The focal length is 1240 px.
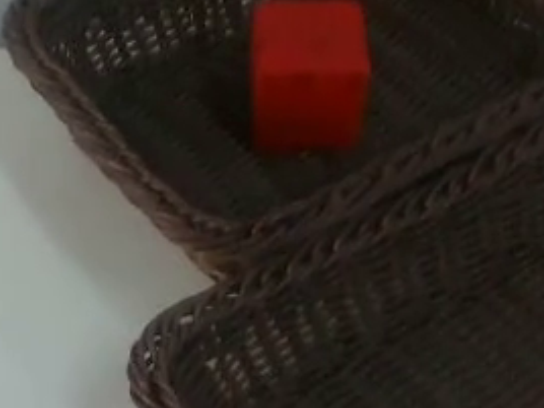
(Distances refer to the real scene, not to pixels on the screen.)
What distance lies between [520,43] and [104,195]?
22.8 centimetres

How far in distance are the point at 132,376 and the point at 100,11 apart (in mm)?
215

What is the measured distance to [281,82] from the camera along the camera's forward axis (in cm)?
56.4

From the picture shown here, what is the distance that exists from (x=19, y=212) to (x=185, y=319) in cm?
14.5

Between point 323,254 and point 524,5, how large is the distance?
0.23 m

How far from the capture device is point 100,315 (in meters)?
0.55

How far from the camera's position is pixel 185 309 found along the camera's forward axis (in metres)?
0.48

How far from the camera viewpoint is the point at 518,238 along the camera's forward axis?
1.845 ft

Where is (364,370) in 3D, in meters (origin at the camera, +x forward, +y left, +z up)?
(0.527, -0.039, -0.070)

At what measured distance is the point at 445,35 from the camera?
26.20 inches

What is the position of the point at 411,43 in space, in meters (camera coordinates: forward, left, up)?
(0.661, -0.070, 0.081)

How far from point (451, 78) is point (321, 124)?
9.2 centimetres

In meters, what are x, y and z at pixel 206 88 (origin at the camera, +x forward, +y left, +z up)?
(0.630, 0.033, 0.058)

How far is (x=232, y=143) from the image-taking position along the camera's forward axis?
604mm

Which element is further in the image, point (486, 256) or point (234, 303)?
point (486, 256)

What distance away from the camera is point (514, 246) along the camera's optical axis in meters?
0.56

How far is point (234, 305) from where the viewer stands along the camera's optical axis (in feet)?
1.60

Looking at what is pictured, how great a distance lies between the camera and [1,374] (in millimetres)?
530

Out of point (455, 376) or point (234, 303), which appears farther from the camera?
point (455, 376)

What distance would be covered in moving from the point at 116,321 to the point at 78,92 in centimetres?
10.3
